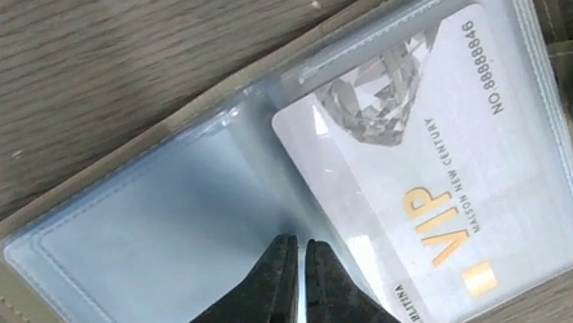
Question: will need to grip the white VIP credit card, how wide is it
Answer: 65 millimetres

Question: Depth reading at the white VIP credit card?
Answer: 135 millimetres

